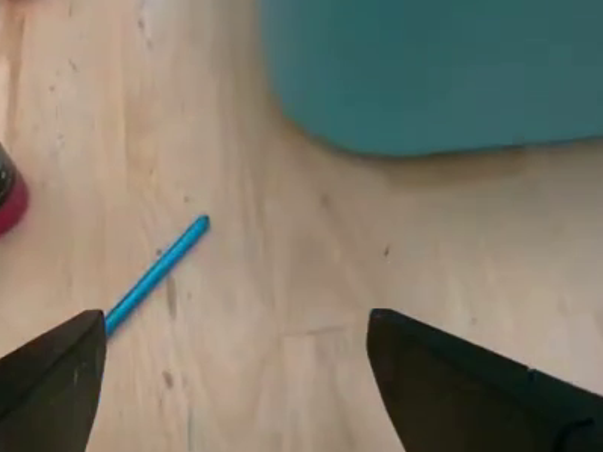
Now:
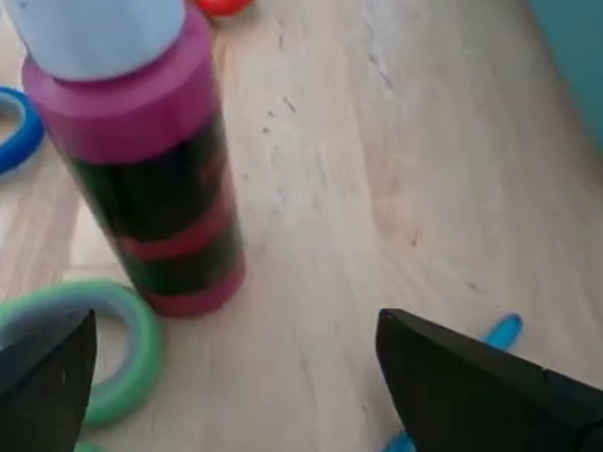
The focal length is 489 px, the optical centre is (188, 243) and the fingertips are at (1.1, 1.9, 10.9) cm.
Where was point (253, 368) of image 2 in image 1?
[30, 272]
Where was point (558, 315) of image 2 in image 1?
[236, 213]
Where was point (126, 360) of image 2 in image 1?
out of view
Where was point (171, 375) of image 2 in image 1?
out of view
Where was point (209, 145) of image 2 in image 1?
out of view
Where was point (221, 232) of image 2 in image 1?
out of view
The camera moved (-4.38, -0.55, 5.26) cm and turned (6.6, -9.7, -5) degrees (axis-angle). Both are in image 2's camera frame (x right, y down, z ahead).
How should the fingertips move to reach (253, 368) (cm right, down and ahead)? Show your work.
Match in image 1: (30, 272)
Lens distortion: small
Without the rotation = (30, 272) rotated by (-6.6, 9.7, 5) degrees = (112, 317)
Shift in x = 112 - 253 = -141 px
Pixels from centre = 112 - 188 = -76 px
Depth = (focal length * move right - pixels from centre * move ahead) / shift = (489 * (-4.38) - (-76) * 5.26) / (-141) = (-2141.82 - (-399.76)) / (-141) = -1742.06 / (-141) = 12.4 cm
Right of the camera = (x - centre x) * depth / focal length = (253 - 188) * 12.4 / 489 = 1.6 cm
Down from the camera = (y - centre y) * depth / focal length = (368 - 243) * 12.4 / 489 = 3.2 cm
From the fingertips = (right, down, depth) - fingertips = (1.6, 3.2, 12.4) - (1.1, 1.9, 10.9) = (0.5, 1.3, 1.5) cm
If I closed now, would that point be between the fingertips? maybe
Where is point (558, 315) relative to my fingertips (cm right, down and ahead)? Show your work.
Match in image 1: (236, 213)
Lens distortion: small
Without the rotation = (236, 213) rotated by (-6.6, 9.7, 5) degrees = (322, 278)
Shift in x = 322 - 558 = -236 px
Pixels from centre = 322 - 188 = 134 px
Depth = (focal length * move right - pixels from centre * move ahead) / shift = (489 * (-4.38) - 134 * 5.26) / (-236) = (-2141.82 - 704.84) / (-236) = -2846.66 / (-236) = 12.1 cm
Right of the camera = (x - centre x) * depth / focal length = (558 - 188) * 12.1 / 489 = 9.2 cm
Down from the camera = (y - centre y) * depth / focal length = (315 - 243) * 12.1 / 489 = 1.8 cm
From the fingertips = (right, down, depth) - fingertips = (9.2, 1.8, 12.1) - (1.1, 1.9, 10.9) = (8.1, -0.1, 1.2) cm
If I closed now, would that point be between the fingertips? no
